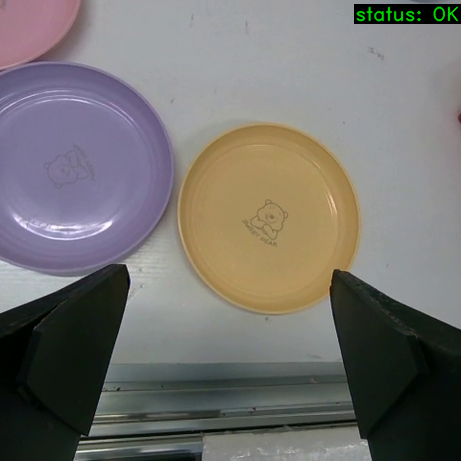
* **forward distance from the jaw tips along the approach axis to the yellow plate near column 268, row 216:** 191 millimetres
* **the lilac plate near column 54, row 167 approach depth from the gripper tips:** 191 millimetres
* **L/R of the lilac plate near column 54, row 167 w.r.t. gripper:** left
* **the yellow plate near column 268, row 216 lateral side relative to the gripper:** right
